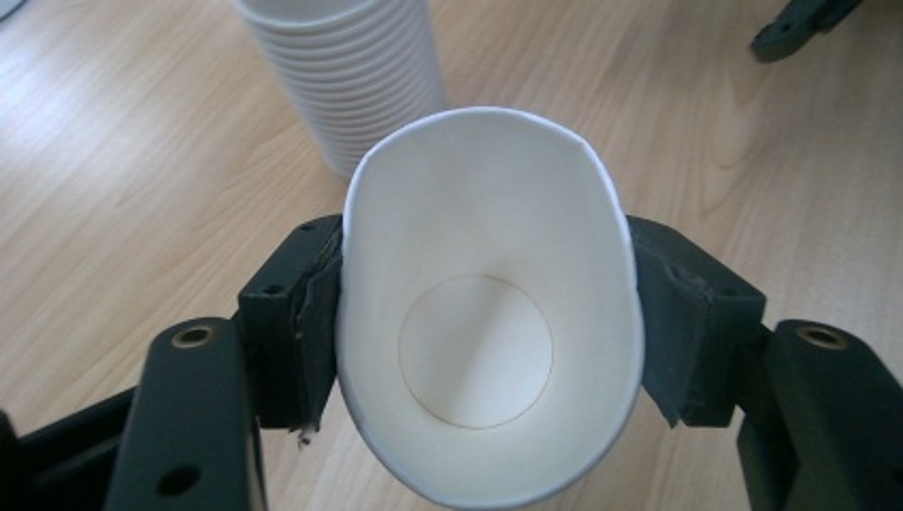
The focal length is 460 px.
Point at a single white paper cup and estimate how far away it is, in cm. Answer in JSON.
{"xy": [490, 320], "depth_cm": 13.2}
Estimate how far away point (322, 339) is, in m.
0.085
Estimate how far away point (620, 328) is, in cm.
9.5
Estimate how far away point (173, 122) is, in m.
0.282
